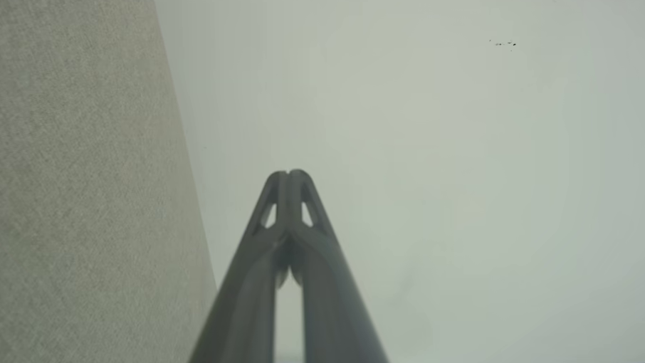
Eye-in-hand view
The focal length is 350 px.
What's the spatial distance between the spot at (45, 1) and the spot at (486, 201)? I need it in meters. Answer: about 0.832 m
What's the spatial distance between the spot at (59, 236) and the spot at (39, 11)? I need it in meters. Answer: about 0.124 m
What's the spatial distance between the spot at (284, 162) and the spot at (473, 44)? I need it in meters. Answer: about 0.407 m
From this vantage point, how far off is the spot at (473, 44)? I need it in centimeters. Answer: about 58.5 cm
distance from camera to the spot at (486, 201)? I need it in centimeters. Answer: about 80.6 cm
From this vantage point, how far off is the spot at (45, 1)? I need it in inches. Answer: about 6.6 in
